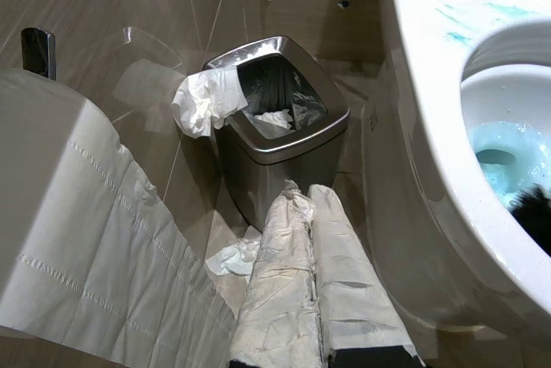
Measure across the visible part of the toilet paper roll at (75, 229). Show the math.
True span ~ 10.2 cm
Endpoints: (44, 339), (107, 117)
Apparent span = sqrt((107 - 44)**2 + (339 - 117)**2) = 231 px
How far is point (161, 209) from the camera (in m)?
0.258
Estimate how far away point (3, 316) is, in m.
0.138
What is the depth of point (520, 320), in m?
0.364
